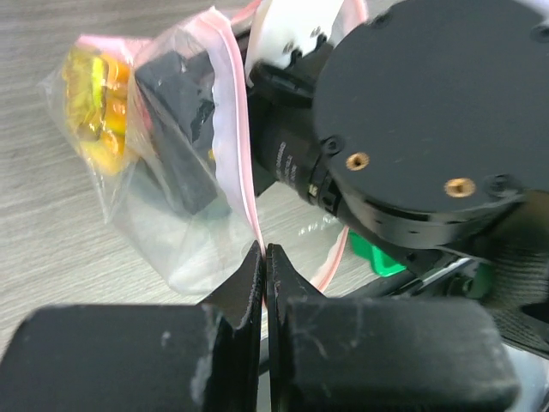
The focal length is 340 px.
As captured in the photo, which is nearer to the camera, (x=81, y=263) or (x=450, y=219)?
(x=450, y=219)

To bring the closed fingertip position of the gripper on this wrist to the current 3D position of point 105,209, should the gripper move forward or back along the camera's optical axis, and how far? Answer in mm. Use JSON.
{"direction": "forward", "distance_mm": 174}

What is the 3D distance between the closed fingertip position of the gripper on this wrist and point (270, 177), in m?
0.070

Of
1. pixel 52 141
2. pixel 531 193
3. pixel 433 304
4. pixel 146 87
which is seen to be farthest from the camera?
pixel 52 141

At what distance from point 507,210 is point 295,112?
4.05 inches

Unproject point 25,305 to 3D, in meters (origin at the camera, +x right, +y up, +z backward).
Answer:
(-0.227, -0.088, -0.302)

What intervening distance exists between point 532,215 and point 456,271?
20.67 inches

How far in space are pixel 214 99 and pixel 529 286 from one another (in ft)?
0.452

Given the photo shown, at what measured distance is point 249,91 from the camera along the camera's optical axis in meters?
0.161

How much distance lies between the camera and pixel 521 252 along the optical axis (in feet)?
0.348

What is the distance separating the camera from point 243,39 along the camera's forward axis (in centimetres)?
15.7

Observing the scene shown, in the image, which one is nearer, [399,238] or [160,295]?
[399,238]

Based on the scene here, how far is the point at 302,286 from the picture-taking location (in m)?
0.095

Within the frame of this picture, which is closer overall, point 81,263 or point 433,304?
point 433,304

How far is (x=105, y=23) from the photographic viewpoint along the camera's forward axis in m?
0.314

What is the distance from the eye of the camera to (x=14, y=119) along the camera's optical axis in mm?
289

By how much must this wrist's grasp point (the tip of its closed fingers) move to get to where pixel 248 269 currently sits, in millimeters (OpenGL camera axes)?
(-5, -2, 40)

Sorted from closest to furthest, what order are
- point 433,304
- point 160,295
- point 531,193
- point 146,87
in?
point 433,304 < point 531,193 < point 146,87 < point 160,295

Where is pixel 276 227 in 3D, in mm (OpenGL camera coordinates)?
(2, -23, -407)

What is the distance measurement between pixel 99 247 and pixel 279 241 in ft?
0.640

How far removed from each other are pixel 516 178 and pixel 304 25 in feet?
0.404

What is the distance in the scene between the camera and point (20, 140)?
0.292 metres

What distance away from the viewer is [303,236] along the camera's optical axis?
0.423 meters

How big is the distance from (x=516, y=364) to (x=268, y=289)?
2.579 ft

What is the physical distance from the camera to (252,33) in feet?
0.483

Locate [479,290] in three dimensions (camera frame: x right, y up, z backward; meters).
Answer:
(0.079, -0.032, -0.129)

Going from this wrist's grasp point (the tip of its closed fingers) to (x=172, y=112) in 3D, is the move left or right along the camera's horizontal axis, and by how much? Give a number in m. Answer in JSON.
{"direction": "left", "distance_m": 0.042}
